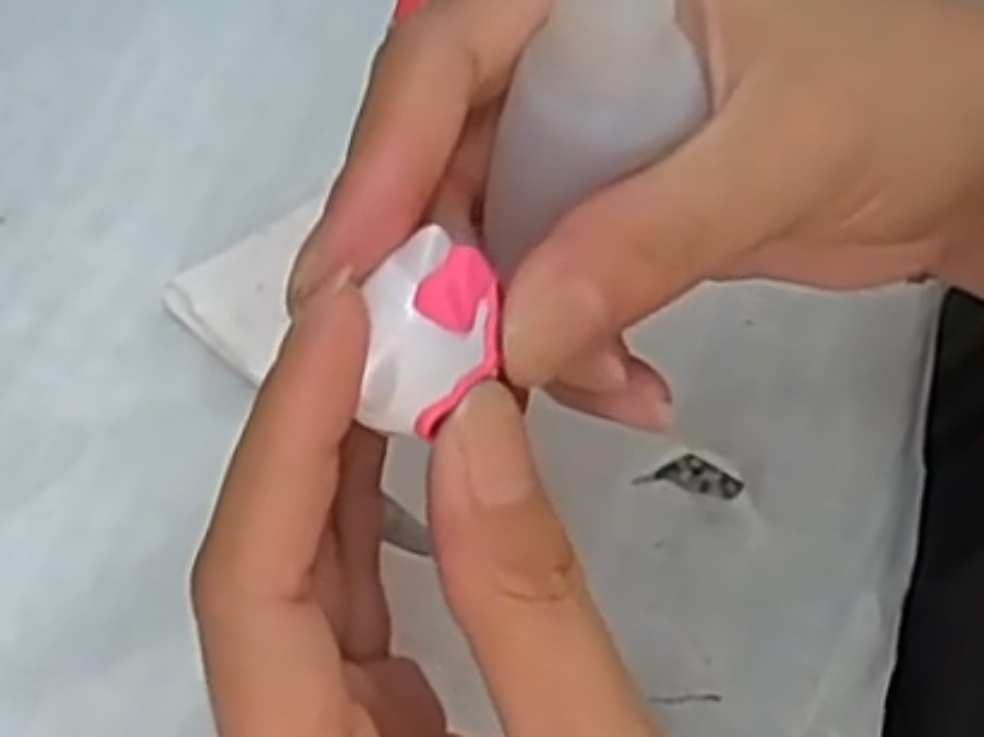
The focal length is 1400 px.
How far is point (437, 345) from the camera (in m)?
0.17
